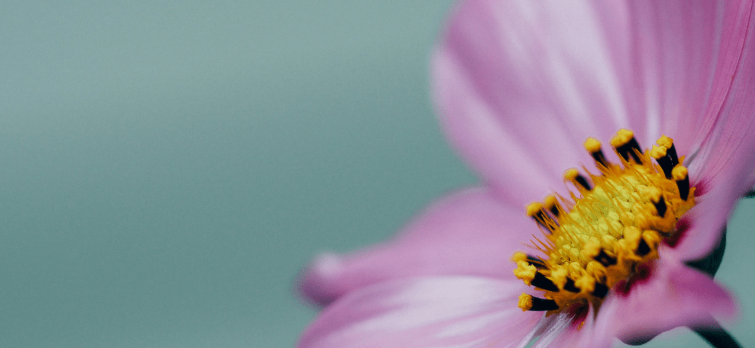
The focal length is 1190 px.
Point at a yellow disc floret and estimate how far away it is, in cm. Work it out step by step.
Position in the image: (605, 224)
Edge pixels: (523, 309), (675, 149)
Size in pixels = √((675 - 523)² + (309 - 149)²) = 221 px
Actual size ≈ 1.4 cm
Distance from the camera = focal length · actual size / size in pixels = 1190 · 1.4 / 221 = 7.5 cm
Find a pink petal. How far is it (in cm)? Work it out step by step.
Position in the image: (431, 247)
Edge pixels: (300, 285), (531, 220)
Size in pixels = √((531 - 300)² + (285 - 220)²) = 240 px
Actual size ≈ 1.9 cm
Distance from the camera = focal length · actual size / size in pixels = 1190 · 1.9 / 240 = 9.4 cm
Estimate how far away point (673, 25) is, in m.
0.077
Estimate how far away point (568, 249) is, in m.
0.079
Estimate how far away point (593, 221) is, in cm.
7.8
